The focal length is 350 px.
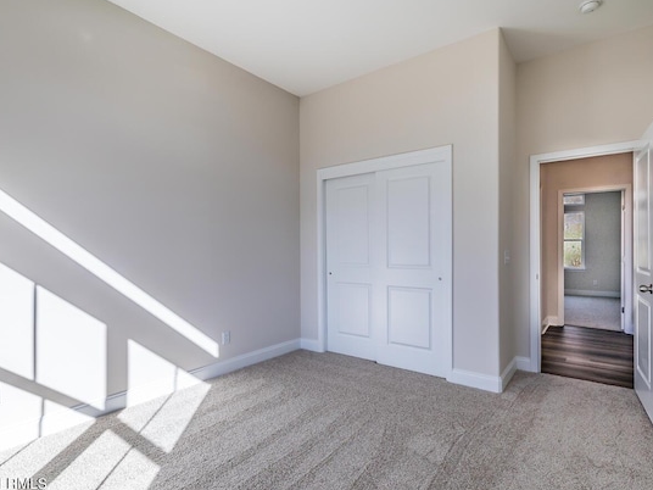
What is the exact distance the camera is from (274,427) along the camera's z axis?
2411 millimetres

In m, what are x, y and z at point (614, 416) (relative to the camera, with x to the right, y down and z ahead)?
(2.04, 1.21, 2.43)

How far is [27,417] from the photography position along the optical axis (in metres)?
2.32

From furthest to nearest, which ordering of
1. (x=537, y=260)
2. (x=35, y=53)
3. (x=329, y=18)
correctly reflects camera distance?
(x=537, y=260) → (x=329, y=18) → (x=35, y=53)

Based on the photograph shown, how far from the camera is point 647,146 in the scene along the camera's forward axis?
242 centimetres

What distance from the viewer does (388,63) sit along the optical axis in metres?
3.53

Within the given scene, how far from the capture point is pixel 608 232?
8.28 meters

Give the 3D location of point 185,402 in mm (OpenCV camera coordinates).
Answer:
(-1102, 1242, 2830)

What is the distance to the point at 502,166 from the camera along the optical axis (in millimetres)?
3003

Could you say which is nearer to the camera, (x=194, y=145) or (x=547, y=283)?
(x=194, y=145)

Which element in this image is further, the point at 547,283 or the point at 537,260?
the point at 547,283

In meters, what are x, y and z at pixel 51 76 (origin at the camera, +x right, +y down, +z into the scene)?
(-1.85, -1.14, 2.48)

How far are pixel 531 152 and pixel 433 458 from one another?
2.95 metres

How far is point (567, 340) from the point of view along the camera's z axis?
441 cm

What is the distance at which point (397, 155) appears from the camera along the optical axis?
3497 millimetres

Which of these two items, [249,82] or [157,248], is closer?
[157,248]

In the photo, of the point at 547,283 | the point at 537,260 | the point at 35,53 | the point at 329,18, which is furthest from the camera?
the point at 547,283

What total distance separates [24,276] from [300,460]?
6.82ft

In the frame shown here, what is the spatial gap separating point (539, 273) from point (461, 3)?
2.52m

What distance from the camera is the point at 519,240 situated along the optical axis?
3.45 metres

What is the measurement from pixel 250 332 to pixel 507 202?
2.80 meters

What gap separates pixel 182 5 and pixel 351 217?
2.37m

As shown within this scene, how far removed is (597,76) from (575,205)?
674 cm
